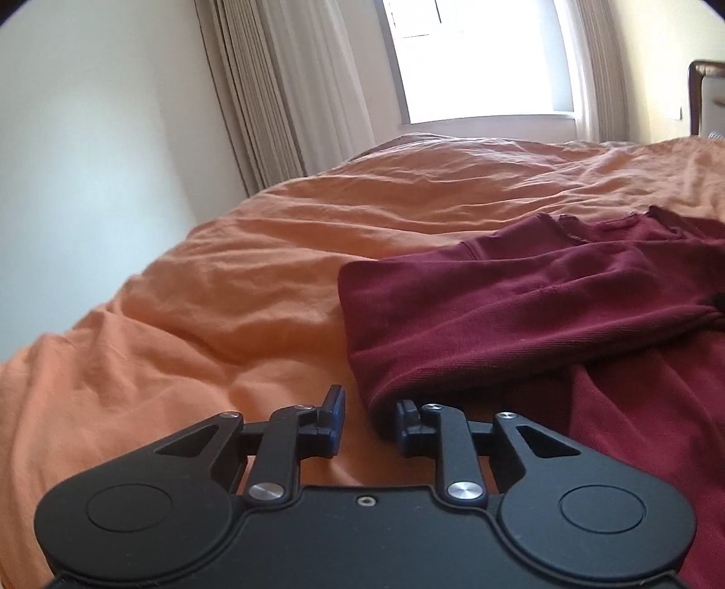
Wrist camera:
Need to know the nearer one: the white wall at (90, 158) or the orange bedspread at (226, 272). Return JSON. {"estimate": "orange bedspread"}
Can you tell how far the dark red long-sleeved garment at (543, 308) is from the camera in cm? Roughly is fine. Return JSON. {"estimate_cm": 17}
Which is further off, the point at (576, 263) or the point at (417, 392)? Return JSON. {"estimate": "point at (576, 263)"}
